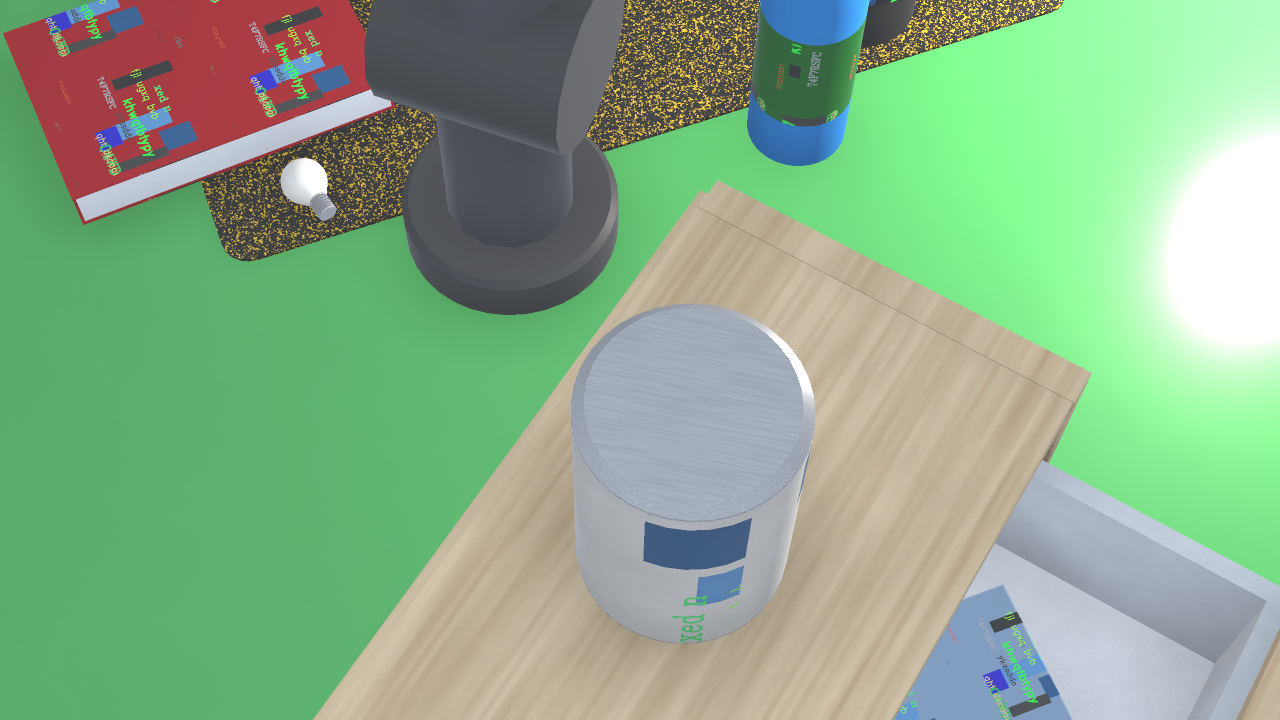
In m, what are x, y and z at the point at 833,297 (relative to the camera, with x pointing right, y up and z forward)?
(0.073, 0.024, 0.704)

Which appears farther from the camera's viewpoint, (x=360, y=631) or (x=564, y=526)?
(x=360, y=631)

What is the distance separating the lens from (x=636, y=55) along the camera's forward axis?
1161 millimetres

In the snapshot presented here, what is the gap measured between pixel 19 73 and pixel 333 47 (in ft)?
0.61

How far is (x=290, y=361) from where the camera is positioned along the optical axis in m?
1.05

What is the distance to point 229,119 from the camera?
3.608ft

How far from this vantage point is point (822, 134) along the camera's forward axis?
3.602 ft

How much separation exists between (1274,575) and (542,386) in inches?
16.23

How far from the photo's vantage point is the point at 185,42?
1127 mm

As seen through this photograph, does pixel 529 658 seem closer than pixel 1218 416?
Yes

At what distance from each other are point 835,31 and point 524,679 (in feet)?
1.65

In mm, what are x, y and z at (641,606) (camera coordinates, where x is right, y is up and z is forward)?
(0, -81, 609)

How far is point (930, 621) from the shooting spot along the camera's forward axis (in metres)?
0.64

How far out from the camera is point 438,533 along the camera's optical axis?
1004 millimetres

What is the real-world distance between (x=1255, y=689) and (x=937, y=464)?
0.14 meters

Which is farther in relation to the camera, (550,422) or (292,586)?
(292,586)

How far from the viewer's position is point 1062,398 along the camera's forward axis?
0.68 metres
